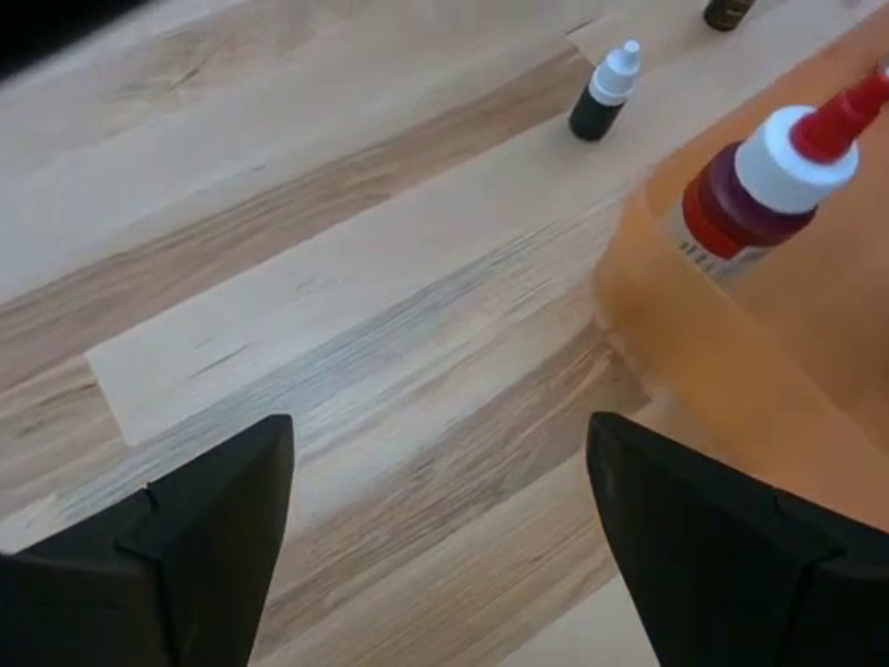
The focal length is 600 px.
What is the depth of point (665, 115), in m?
0.290
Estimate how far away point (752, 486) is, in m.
0.075
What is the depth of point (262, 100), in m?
0.277
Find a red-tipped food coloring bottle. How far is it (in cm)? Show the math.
Pixel: (776, 173)
Opposite edges: (762, 124), (819, 202)
Apparent size = √((819 − 762)² + (202 − 124)²) = 97 px
True size ≈ 2.8 cm
Depth = focal length × true size ÷ apparent size = 600 × 2.8 ÷ 97 = 17.3 cm
